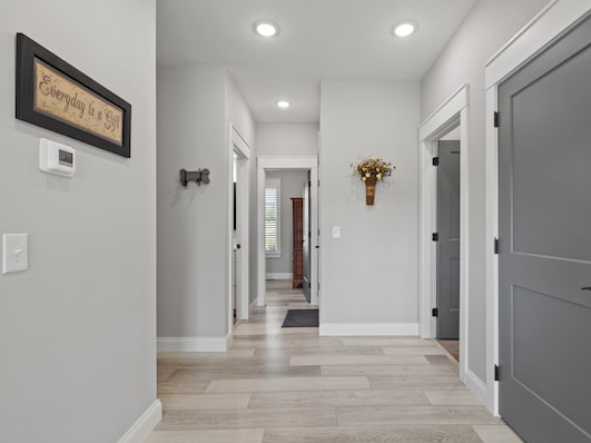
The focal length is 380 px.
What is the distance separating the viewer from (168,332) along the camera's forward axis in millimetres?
3418

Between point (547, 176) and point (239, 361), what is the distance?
257 centimetres

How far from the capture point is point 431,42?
2.93 metres

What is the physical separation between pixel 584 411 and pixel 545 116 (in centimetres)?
128

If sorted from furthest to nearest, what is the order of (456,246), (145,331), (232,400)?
(456,246)
(232,400)
(145,331)

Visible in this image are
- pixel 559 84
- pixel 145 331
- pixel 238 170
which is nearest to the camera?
pixel 559 84

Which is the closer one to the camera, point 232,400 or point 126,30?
point 126,30

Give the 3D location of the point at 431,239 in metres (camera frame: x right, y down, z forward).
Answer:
(1.31, 0.18, 3.57)

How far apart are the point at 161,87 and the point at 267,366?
2579mm

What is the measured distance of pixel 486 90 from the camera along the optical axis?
2212 mm

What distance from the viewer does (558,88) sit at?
1603mm

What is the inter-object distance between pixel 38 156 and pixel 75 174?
0.62 ft

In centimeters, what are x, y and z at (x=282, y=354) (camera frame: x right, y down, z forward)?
(-11, 115, 327)

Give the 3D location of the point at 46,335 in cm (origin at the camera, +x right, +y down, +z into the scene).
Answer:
(-84, 39, 132)

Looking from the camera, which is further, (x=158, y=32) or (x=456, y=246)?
(x=456, y=246)

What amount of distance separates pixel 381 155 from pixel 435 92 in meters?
0.76

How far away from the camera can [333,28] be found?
2762 mm

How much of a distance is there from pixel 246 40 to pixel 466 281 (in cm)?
245

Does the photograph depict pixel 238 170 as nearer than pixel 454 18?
No

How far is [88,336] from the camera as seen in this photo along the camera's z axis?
1552 mm

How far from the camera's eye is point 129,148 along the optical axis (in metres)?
1.87

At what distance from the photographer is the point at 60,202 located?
140 cm

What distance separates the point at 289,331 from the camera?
3990 mm
